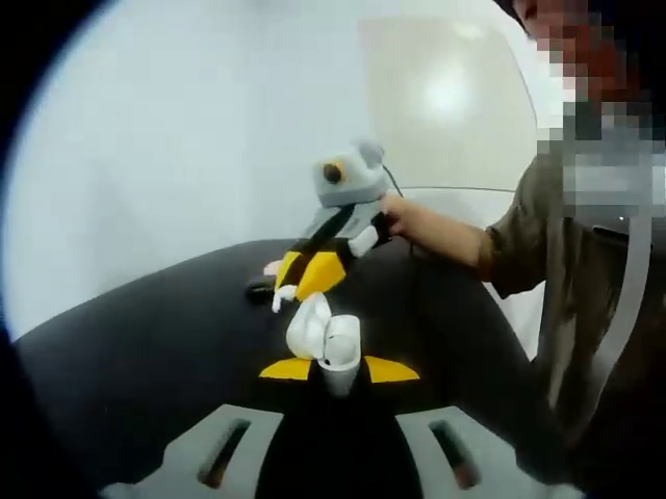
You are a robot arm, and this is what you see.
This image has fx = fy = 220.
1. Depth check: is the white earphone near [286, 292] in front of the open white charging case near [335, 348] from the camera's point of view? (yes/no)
No
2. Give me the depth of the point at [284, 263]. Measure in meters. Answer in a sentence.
The point at [284, 263] appears at a camera distance of 0.218 m.
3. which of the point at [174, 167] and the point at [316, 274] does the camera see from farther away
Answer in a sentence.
Seen from the camera, of the point at [174, 167] and the point at [316, 274] the further one is the point at [174, 167].
